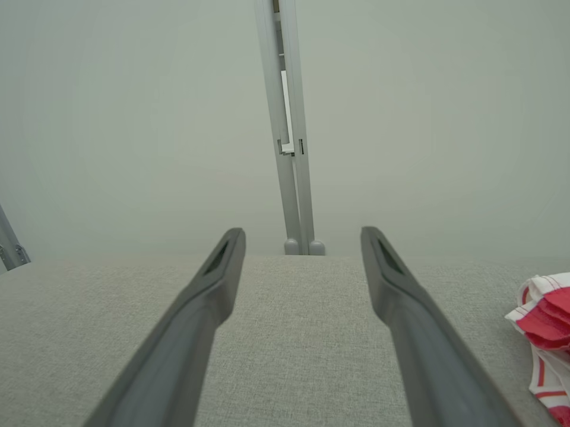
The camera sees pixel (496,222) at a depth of 64.3 cm.
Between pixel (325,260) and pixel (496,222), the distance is 46.2 cm.
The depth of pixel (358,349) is 27.2 cm.
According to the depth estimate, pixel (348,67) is 59.8 cm from the camera.
